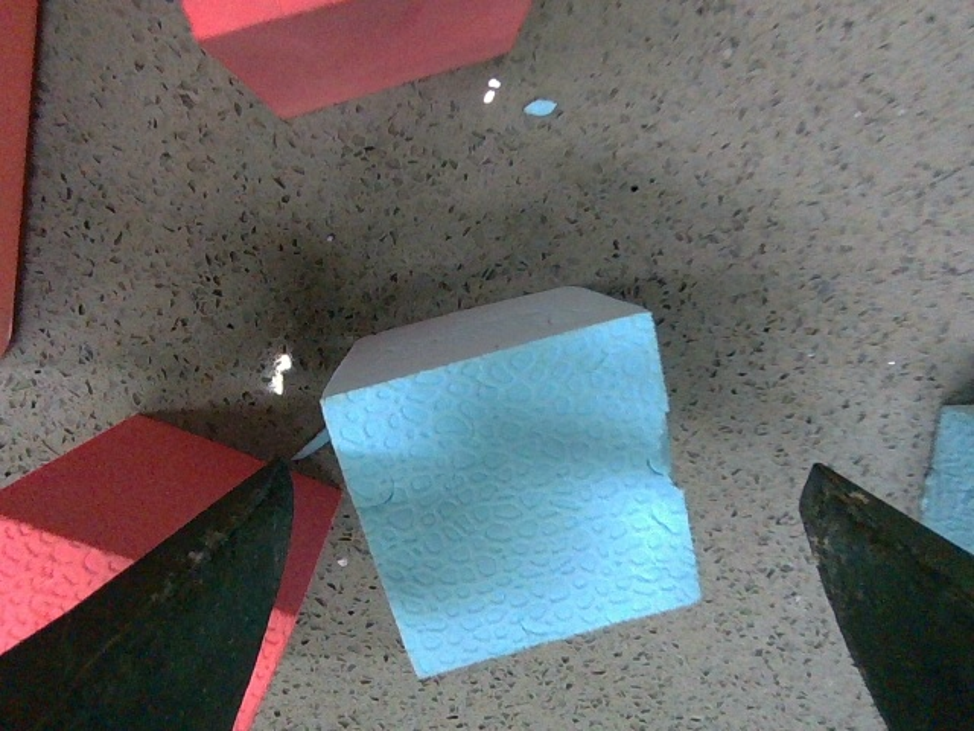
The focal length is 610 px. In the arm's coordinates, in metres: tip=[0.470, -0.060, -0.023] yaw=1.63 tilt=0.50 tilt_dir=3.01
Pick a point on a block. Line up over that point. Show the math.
Block: pixel (498, 430)
Spot straight below the gripper: (544, 481)
Gap right in the picture ≈ -0.007 m
Gap up in the picture ≈ 0.009 m
Picture right, in the arm's axes = (cos(yaw), sin(yaw)) = (cos(1.63), sin(1.63)) = (-0.059, 0.998)
Picture up, in the arm's axes = (-sin(yaw), cos(yaw)) = (-0.998, -0.059)
Move = gap right × picture right + gap up × picture up = -0.007 × (-0.059, 0.998) + 0.009 × (-0.998, -0.059) = (-0.009, -0.008) m
New position = tip + move = (0.470, -0.060) + (-0.009, -0.008) = (0.461, -0.068) m
Distance to move = √((-0.009)² + (-0.008)²) = 0.012 m
Lined up already (within 0.02 m)? 0.012 < 0.02, so yes
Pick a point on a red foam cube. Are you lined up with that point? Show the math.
Red foam cube: pixel (96, 509)
Spot straight below the gripper: (544, 481)
Gap right in the picture ≈ -0.080 m
Gap up in the picture ≈ -0.008 m
Picture right, in the arm's axes = (cos(yaw), sin(yaw)) = (cos(1.63), sin(1.63)) = (-0.059, 0.998)
Picture up, in the arm's axes = (-sin(yaw), cos(yaw)) = (-0.998, -0.059)
Move = gap right × picture right + gap up × picture up = -0.080 × (-0.059, 0.998) + (-0.008) × (-0.998, -0.059) = (0.013, -0.079) m
New position = tip + move = (0.470, -0.060) + (0.013, -0.079) = (0.483, -0.139) m
Distance to move = √(0.013² + (-0.079)²) = 0.080 m
Lined up (within 0.02 m)? 0.080 ≥ 0.02, so no
